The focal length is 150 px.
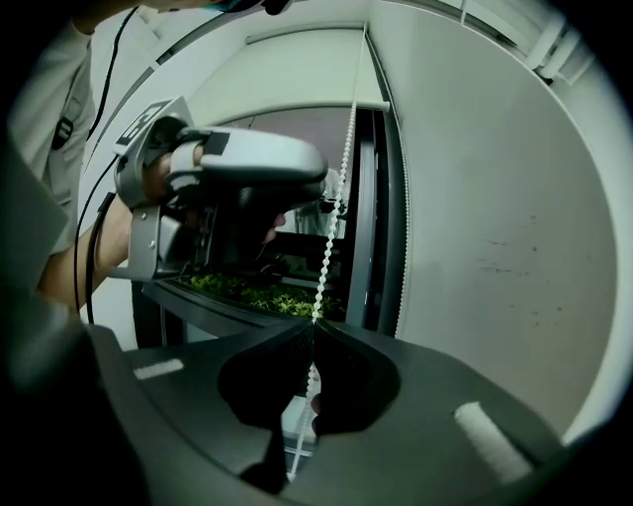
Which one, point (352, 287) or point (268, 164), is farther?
point (352, 287)

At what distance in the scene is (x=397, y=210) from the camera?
0.227 metres

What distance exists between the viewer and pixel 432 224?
15.5 cm

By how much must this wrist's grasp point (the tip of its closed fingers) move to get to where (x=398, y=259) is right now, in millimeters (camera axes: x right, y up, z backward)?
(133, 38, -112)

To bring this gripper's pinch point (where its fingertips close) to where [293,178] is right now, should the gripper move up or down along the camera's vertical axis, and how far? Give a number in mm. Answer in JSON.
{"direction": "up", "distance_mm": 105}

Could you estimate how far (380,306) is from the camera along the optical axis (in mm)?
218

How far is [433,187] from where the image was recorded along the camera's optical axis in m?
0.150

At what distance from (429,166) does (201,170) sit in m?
0.248

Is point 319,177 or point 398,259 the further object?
point 398,259

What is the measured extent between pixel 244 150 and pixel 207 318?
0.378 meters

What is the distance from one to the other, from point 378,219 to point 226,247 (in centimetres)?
25.8

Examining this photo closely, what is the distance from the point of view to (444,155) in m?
0.120

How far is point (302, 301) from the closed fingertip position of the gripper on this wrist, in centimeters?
58.8

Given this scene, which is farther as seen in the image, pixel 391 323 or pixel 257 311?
pixel 257 311

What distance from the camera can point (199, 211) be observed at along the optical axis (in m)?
0.110

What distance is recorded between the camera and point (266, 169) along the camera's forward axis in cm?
9.3

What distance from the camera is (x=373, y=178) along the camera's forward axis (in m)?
0.277

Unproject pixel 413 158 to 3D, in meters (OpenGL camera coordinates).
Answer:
(0.158, 0.151, -0.200)

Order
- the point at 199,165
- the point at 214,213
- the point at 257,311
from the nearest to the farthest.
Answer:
1. the point at 199,165
2. the point at 214,213
3. the point at 257,311

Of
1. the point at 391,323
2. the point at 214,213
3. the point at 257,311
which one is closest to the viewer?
the point at 214,213

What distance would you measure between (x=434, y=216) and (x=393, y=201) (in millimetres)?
90

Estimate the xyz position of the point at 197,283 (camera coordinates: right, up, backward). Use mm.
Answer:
(-631, -174, -648)

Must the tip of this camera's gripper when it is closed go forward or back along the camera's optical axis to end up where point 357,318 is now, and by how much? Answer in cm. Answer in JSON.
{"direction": "forward", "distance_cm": 14.5}

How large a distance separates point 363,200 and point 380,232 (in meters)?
0.071

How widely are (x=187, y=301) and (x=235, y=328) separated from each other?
16.2cm

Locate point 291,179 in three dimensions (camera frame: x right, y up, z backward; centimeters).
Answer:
(-1.9, 5.1, -10.1)

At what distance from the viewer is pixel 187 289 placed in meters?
0.301
